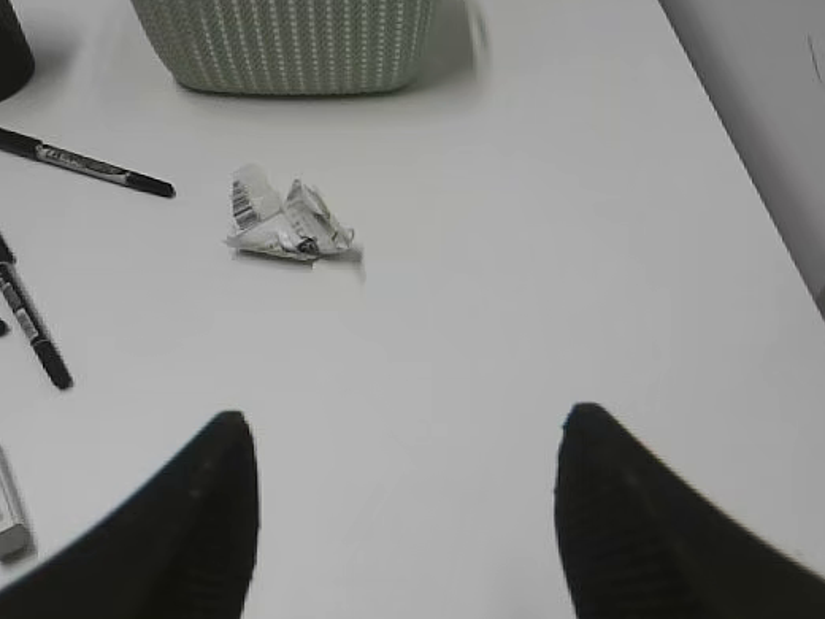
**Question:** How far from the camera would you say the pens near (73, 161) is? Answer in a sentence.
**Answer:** The camera's distance to the pens near (73, 161) comes out to 46.9 cm.

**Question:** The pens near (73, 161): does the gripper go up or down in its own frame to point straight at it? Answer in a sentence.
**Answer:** For pointing at the pens near (73, 161), the required vertical shift in gripper coordinates is down.

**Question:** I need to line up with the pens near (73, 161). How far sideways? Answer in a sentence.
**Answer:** The lateral shift required before the jaws line up with the pens near (73, 161) is 19.6 cm to the left.

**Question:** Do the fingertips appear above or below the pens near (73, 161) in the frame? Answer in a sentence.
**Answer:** The fingertips appear below the pens near (73, 161) in the frame.

